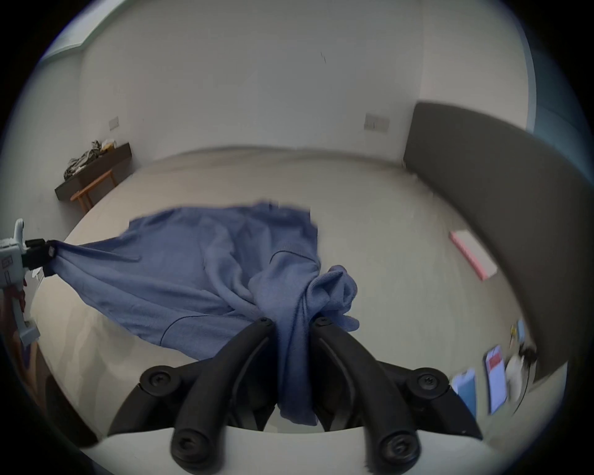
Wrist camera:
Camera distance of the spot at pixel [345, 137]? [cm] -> around 102.6 cm
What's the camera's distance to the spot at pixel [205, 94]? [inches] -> around 31.4 in
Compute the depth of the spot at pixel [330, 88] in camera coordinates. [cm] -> around 81.3 cm
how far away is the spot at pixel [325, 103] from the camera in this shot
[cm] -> around 88.1 cm
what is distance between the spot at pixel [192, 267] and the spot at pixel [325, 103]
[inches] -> around 44.7 in
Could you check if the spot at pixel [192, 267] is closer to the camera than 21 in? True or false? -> true
